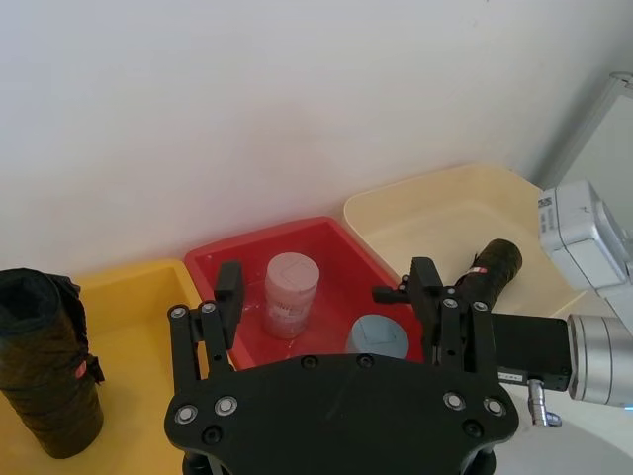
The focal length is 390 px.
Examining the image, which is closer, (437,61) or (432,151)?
(437,61)

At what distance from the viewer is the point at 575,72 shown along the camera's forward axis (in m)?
0.69

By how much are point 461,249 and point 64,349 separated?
0.57 metres

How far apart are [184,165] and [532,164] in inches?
31.12

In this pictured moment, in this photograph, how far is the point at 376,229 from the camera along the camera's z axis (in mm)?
586

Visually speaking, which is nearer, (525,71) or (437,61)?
(437,61)

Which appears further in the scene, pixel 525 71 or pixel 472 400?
pixel 525 71

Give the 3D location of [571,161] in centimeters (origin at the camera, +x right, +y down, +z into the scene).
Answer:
(56.9, -17.1, 85.9)

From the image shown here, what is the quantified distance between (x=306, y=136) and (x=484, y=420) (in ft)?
1.16

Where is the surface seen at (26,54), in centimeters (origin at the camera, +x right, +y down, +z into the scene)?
(-16.9, -10.7, 22.5)

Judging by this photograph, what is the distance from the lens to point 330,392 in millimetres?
107

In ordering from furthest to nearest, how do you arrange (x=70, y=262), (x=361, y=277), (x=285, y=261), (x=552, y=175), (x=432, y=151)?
(x=552, y=175)
(x=432, y=151)
(x=361, y=277)
(x=285, y=261)
(x=70, y=262)

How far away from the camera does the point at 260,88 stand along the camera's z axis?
341 millimetres

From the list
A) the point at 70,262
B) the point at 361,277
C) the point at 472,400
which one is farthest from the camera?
the point at 361,277

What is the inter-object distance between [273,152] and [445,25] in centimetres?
25.1

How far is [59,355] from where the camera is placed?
0.747ft

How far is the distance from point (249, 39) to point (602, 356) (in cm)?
33.1

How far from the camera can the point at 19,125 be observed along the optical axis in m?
0.24

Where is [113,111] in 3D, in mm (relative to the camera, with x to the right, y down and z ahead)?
(-143, -90, 274)

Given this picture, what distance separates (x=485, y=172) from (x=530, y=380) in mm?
500

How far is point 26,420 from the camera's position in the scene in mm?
260

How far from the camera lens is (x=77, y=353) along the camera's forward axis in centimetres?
24.6

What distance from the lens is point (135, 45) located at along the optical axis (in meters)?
0.26
